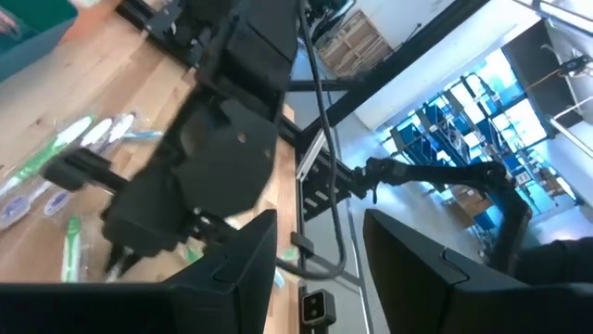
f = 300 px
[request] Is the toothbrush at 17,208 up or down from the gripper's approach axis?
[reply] down
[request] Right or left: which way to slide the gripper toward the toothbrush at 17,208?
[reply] left
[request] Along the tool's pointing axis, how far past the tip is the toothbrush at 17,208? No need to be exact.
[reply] around 154 millimeters
